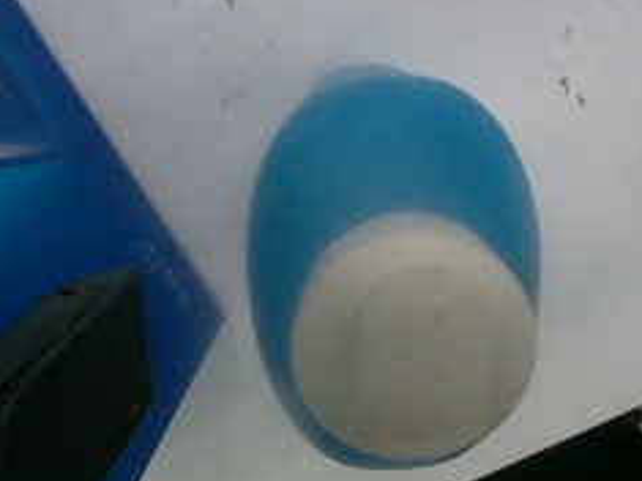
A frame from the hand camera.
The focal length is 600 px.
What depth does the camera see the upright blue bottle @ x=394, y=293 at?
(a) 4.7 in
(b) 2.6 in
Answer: (b) 2.6 in
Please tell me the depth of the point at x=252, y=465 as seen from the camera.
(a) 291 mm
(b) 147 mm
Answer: (a) 291 mm
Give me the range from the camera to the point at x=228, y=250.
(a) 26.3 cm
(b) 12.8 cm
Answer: (a) 26.3 cm
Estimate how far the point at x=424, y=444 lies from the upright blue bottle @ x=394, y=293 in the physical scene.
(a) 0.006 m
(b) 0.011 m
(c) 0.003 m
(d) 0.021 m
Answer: (d) 0.021 m
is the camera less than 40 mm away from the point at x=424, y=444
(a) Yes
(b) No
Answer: (b) No
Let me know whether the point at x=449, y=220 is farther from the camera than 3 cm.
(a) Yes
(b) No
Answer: (a) Yes
